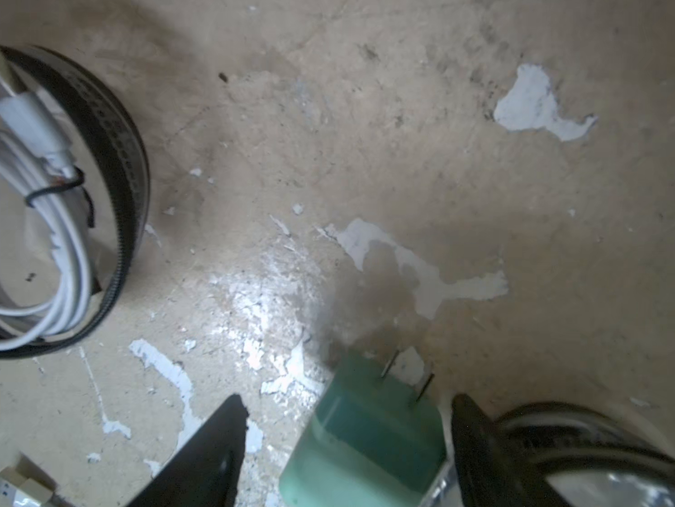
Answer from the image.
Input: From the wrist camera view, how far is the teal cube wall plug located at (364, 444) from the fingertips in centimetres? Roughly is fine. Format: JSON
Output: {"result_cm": 1}
